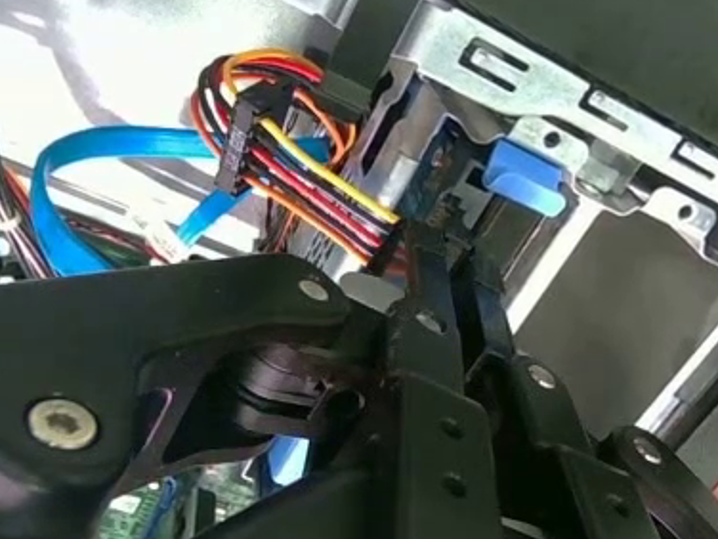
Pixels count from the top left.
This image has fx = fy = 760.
Q: The surface at [419, 497]: less than 200 mm from camera?
A: Yes.
Q: For this image, determine the depth of the surface at [539, 60]. Roughly is fine.
A: 132 mm.
Q: Estimate the distance from the camera to the surface at [170, 501]. Roughly is fine.
A: 357 mm.
Q: From the viewpoint of this shot, is the surface at [413, 56] under 50 mm away?
A: No.
Q: From this vantage point, how far off is the surface at [709, 469]? Roughly is fine.
A: 177 mm.
Q: Which one's nearer, the surface at [636, 197] or the surface at [363, 536]?
A: The surface at [363, 536].
